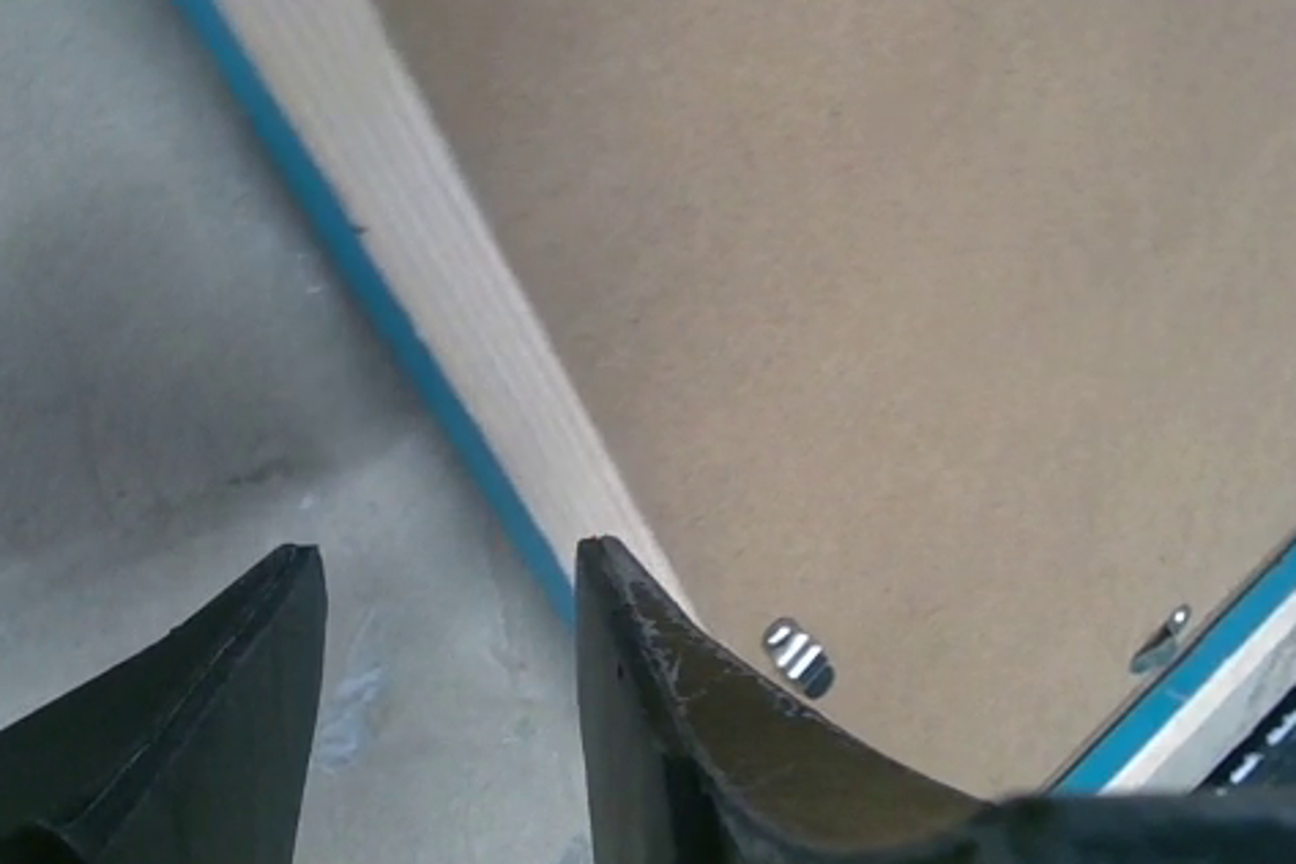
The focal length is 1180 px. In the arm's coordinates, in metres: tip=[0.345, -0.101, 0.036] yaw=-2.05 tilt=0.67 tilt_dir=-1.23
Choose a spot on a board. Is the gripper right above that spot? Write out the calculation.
Board: at (933, 102)
Going straight down, the gripper lands at: (375, 486)
Gap right in the image ≈ 0.092 m
Gap up in the image ≈ 0.050 m
Image right, in the arm's axes = (cos(yaw), sin(yaw)) = (cos(-2.05), sin(-2.05)) = (-0.461, -0.887)
Image up, in the arm's axes = (-sin(yaw), cos(yaw)) = (0.887, -0.461)
Move = gap right × image right + gap up × image up = 0.092 × (-0.461, -0.887) + 0.050 × (0.887, -0.461) = (0.002, -0.105) m
Goal = tip + move = (0.345, -0.101) + (0.002, -0.105) = (0.347, -0.206) m
Distance to move = √(0.002² + (-0.105)²) = 0.105 m
Lined up (within 0.02 m)? 0.105 ≥ 0.02, so no
